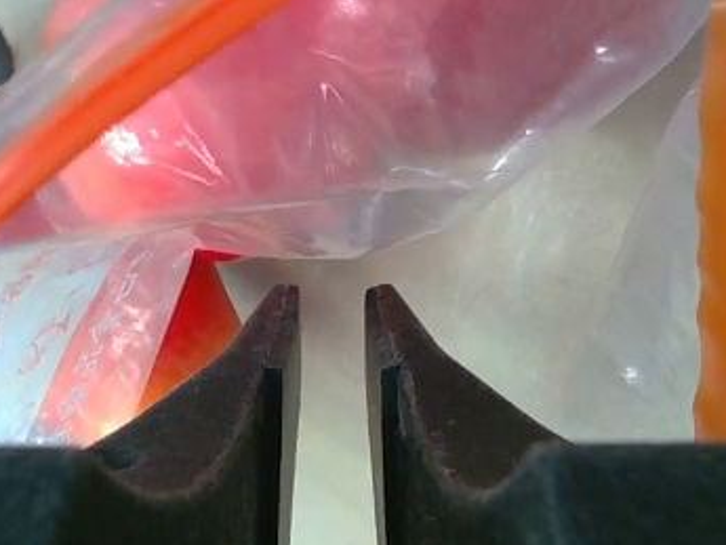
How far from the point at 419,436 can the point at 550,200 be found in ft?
0.40

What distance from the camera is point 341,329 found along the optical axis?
252 mm

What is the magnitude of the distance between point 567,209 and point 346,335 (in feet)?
0.28

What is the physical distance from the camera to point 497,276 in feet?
0.69

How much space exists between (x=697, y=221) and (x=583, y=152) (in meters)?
0.03

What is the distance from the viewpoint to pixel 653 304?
7.36 inches

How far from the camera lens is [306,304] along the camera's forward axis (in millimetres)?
257

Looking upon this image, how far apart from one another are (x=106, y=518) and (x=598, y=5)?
142 millimetres

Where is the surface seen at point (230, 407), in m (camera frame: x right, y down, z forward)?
(-0.015, 0.015, 0.091)

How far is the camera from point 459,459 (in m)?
0.07

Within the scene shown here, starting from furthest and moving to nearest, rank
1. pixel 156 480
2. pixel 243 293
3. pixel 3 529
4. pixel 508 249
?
pixel 243 293 > pixel 508 249 > pixel 156 480 > pixel 3 529

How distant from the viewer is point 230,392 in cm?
9.6

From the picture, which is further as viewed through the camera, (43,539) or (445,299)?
(445,299)

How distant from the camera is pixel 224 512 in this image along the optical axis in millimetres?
68

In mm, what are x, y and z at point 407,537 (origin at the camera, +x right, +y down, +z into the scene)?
(4, 27, 86)

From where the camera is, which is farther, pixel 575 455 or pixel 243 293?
pixel 243 293

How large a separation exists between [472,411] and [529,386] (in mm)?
131

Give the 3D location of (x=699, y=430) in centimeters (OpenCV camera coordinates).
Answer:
(7.5, 3.5, 18.9)

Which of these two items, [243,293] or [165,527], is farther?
[243,293]

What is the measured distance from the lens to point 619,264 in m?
0.19

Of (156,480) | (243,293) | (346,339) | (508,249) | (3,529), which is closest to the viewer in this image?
(3,529)

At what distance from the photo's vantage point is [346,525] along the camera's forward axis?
28.2 cm

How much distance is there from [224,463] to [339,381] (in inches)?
7.44
